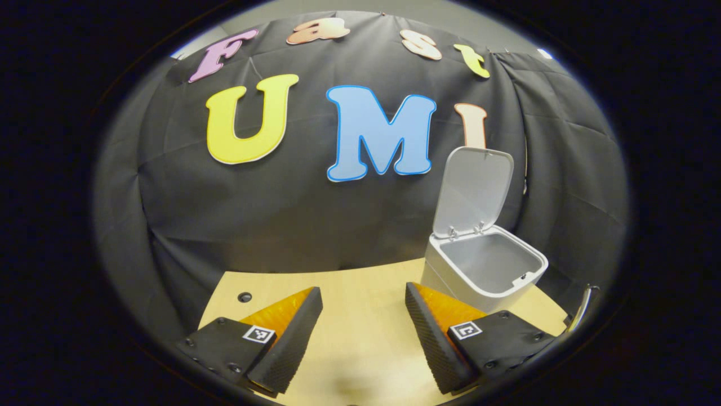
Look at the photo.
Operator: Is the point at x=305, y=194 at a shallower depth than the garbage bin at x=484, y=270?
Robot: No.
Operator: Tell me the distance from the viewpoint to the desktop at x=360, y=332. Answer in m.
Robot: Around 0.387 m.
Operator: Straight-line distance, the garbage bin at x=484, y=270 to the desktop at x=360, y=332? Answer in m.
Robot: Around 0.382 m.
